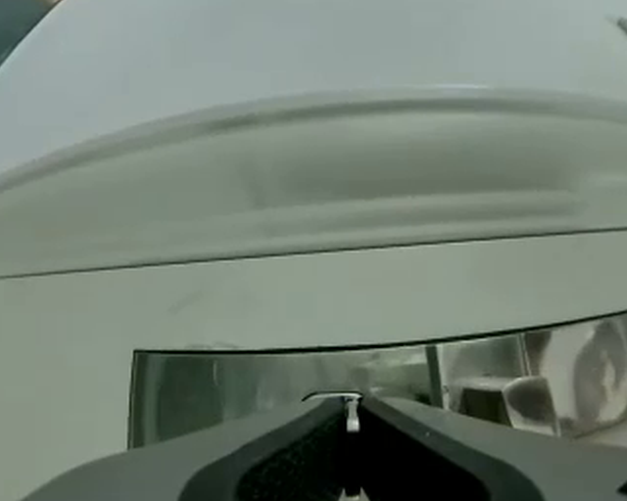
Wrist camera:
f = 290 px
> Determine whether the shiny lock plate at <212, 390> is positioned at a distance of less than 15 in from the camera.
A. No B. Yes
B
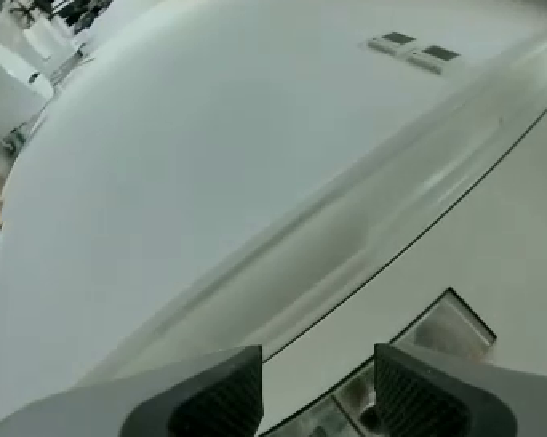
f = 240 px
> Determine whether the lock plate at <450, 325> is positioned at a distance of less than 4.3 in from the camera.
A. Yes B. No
B
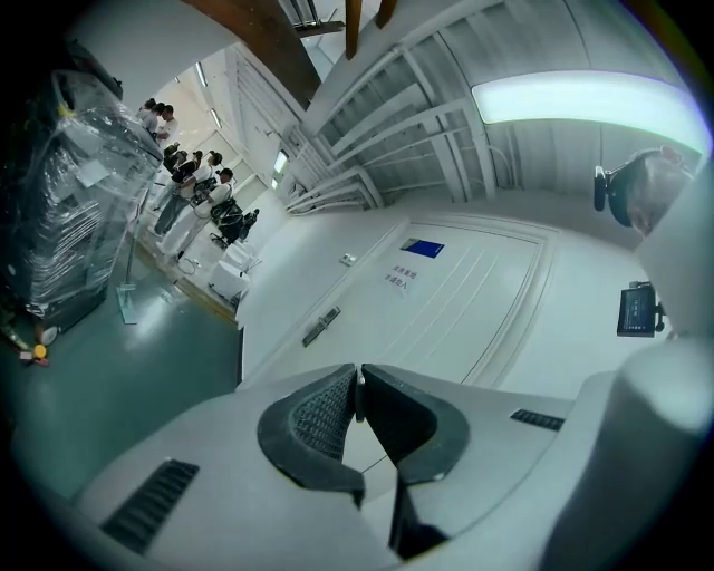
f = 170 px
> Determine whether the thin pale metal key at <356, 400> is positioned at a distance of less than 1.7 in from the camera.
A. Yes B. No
B
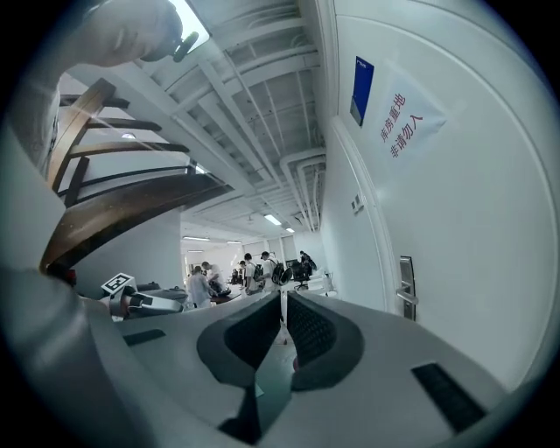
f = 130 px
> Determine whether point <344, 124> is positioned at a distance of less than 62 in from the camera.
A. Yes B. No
A
